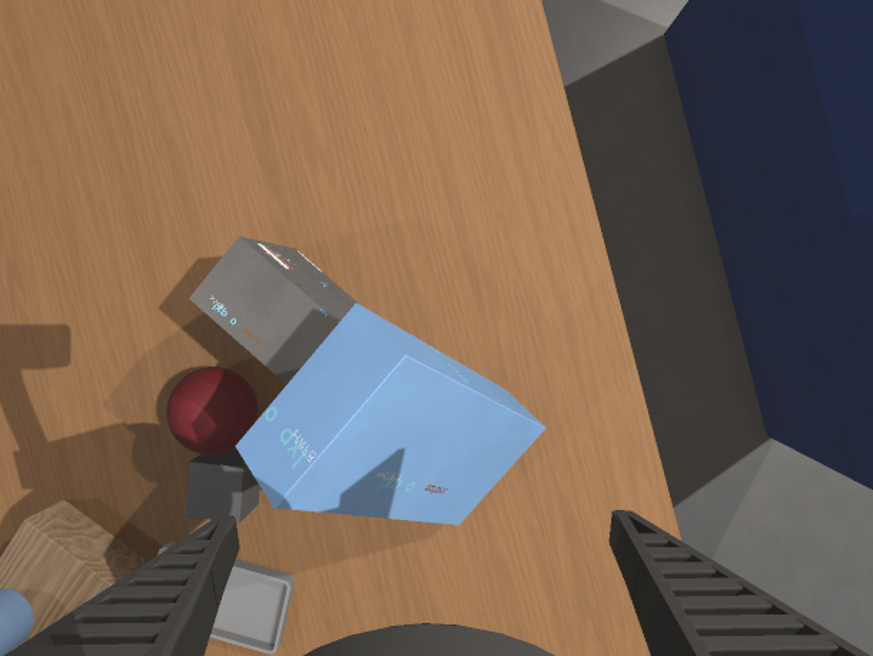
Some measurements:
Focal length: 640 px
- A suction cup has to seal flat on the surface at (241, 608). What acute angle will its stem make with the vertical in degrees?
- Approximately 0 degrees.
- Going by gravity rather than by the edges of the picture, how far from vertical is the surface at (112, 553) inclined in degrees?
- Approximately 0 degrees.
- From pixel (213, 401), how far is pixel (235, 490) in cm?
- Approximately 6 cm.
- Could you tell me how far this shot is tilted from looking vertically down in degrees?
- Approximately 5 degrees.
